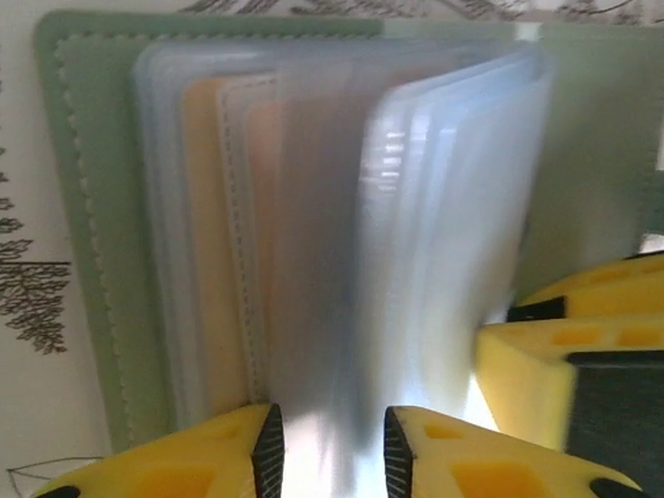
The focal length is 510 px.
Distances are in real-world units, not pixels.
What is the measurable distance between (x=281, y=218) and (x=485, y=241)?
59 mm

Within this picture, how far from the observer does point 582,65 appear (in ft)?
0.438

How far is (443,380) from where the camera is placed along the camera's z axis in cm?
13.4

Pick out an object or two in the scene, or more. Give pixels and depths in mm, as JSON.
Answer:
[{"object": "card holder", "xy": [96, 227], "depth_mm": 81}, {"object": "tan credit card", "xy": [204, 240], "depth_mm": 91}]

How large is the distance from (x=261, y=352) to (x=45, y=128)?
0.057 m

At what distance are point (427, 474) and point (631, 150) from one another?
5.36 inches

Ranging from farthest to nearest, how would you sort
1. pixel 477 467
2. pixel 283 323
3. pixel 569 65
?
pixel 569 65 → pixel 283 323 → pixel 477 467

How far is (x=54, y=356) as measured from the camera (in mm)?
83

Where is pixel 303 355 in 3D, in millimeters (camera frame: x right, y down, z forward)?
(-6, 23, 111)

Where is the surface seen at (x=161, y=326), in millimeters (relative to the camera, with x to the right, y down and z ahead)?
(-31, 14, 92)

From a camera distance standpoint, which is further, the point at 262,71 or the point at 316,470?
the point at 316,470

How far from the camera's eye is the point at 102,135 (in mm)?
77

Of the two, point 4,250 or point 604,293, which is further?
point 604,293

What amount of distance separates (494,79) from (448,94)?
0.051 feet

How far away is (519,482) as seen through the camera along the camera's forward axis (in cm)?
7.0

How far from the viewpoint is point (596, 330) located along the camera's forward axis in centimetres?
10.7

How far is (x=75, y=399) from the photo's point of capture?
0.286 feet

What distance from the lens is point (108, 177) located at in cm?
7.9
